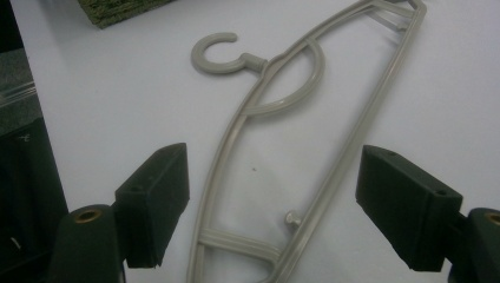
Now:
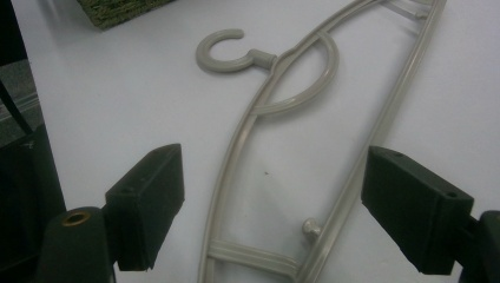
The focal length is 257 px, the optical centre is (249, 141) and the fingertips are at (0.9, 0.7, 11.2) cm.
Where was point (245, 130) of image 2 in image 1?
[236, 129]
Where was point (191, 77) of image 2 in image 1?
[186, 77]
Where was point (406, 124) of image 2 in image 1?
[383, 127]
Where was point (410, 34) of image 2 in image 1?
[392, 44]
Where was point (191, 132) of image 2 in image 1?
[186, 131]
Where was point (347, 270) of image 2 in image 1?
[323, 257]
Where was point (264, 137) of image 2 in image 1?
[253, 136]
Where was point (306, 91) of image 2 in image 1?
[293, 94]
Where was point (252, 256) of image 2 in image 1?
[239, 243]
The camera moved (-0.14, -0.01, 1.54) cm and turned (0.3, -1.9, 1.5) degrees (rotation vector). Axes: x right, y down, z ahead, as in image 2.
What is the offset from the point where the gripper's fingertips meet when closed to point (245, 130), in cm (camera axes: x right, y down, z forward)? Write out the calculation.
Match in image 1: (236, 129)
Lens distortion: small
Without the rotation = (236, 129) rotated by (-0.3, 1.9, -1.5) degrees = (244, 131)
Shift in x = 244 − 245 = -1 px, too small to triangulate
Depth ≈ 19.7 cm
Right of the camera = (x − centre x) × depth / focal length = (245 − 249) × 19.7 / 257 = -0.3 cm
Down from the camera = (y − centre y) × depth / focal length = (130 − 141) × 19.7 / 257 = -0.8 cm
Offset = (right, down, depth) − fingertips = (-0.3, -0.8, 19.7) − (0.9, 0.7, 11.2) = (-1.2, -1.5, 8.5) cm
If I closed now, would that point be between the fingertips? no
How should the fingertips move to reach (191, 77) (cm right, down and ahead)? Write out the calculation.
Match in image 1: (186, 77)
Lens distortion: small
Without the rotation = (186, 77) rotated by (-0.3, 1.9, -1.5) degrees = (193, 80)
Shift in y = 80 − 77 = 3 px, too small to triangulate
Depth ≈ 23.5 cm
Right of the camera = (x − centre x) × depth / focal length = (191 − 249) × 23.5 / 257 = -5.3 cm
Down from the camera = (y − centre y) × depth / focal length = (77 − 141) × 23.5 / 257 = -5.9 cm
Offset = (right, down, depth) − fingertips = (-5.3, -5.9, 23.5) − (0.9, 0.7, 11.2) = (-6.2, -6.6, 12.3) cm
If I closed now, would that point be between the fingertips? no
